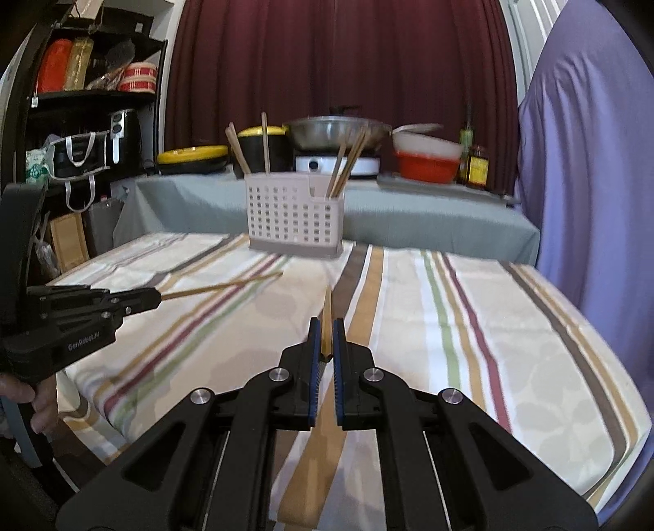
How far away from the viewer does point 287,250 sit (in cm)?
46.7

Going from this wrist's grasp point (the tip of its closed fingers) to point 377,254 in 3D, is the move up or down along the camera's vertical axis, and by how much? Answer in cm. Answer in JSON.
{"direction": "up", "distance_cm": 5.3}

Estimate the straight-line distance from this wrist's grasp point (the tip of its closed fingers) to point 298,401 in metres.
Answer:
0.06

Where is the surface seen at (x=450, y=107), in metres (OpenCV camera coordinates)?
(0.528, -0.672, 0.834)

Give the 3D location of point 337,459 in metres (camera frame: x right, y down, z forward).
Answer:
(0.007, 0.129, 0.129)

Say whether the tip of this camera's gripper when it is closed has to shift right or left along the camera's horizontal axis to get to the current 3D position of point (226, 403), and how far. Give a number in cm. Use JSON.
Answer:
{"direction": "left", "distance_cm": 3.1}

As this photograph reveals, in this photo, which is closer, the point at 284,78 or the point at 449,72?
the point at 449,72

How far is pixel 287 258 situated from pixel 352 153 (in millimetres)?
215

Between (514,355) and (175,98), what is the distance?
1655mm

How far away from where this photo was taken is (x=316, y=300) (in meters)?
0.32

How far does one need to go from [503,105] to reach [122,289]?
1223 mm

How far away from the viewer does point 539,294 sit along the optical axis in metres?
0.32

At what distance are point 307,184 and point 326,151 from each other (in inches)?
10.98

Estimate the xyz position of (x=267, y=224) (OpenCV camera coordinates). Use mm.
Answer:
(-112, -74, 462)

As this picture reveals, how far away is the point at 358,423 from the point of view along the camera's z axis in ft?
0.20

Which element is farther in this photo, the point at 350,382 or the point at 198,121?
the point at 198,121

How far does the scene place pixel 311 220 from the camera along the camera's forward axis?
43.5 centimetres

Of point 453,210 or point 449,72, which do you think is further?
point 449,72

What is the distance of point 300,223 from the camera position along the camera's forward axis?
0.44 m

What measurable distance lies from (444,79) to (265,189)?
96.2 cm

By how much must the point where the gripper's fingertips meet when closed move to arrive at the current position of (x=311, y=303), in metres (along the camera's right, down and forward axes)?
(-0.021, 0.014, 0.185)

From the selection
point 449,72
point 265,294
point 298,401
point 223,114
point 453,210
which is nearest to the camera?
point 298,401

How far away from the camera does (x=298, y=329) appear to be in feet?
0.87

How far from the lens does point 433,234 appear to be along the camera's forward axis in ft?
1.79

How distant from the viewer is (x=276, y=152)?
29.43 inches

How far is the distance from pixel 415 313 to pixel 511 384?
0.15 meters

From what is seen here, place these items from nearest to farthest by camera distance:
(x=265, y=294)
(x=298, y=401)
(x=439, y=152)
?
(x=298, y=401) < (x=265, y=294) < (x=439, y=152)
